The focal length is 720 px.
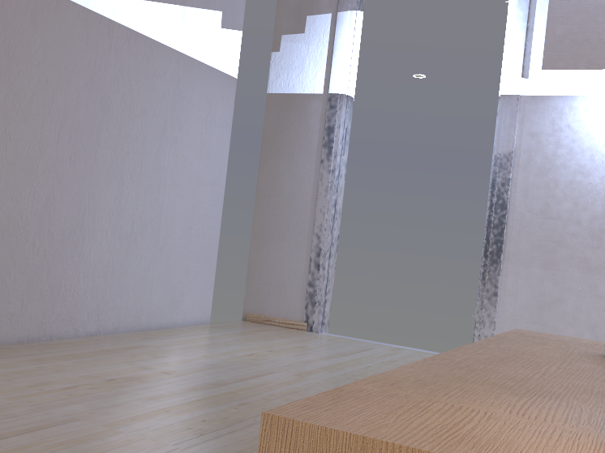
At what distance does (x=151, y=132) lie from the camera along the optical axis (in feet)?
10.7

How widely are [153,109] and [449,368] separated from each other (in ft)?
7.70

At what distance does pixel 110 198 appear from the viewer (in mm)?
3054

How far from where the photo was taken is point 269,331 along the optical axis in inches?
149

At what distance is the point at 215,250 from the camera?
12.4 feet

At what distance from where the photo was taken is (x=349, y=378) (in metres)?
2.68

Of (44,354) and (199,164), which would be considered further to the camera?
(199,164)

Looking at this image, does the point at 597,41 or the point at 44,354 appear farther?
the point at 597,41

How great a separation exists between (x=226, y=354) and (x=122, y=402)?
967mm

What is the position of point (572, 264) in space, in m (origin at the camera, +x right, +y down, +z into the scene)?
(1.26, 0.18, 3.33)

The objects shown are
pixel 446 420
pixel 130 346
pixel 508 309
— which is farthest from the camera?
pixel 508 309

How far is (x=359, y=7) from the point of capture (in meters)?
3.95

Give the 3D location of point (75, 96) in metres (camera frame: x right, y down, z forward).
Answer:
(-0.89, -0.51, 2.83)

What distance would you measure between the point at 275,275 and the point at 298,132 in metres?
0.81

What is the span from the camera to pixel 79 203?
2.90 meters

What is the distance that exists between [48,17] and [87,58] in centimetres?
24

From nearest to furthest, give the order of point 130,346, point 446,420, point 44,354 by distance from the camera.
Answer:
point 446,420
point 44,354
point 130,346

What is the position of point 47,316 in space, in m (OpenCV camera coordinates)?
(-0.99, 0.35, 2.80)

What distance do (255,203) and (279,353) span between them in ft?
4.09

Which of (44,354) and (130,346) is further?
(130,346)

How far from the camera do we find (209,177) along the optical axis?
368 cm

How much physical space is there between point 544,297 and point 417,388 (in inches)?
100

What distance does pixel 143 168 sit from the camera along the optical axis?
3227mm
